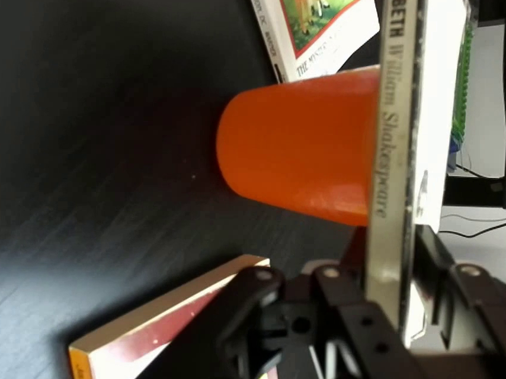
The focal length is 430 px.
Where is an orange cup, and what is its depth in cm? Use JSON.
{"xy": [297, 127], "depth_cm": 18.7}
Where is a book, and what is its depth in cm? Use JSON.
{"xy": [316, 24], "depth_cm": 27.8}
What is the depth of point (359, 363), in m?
0.085
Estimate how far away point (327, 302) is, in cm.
11.0
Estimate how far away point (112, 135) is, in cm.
16.5
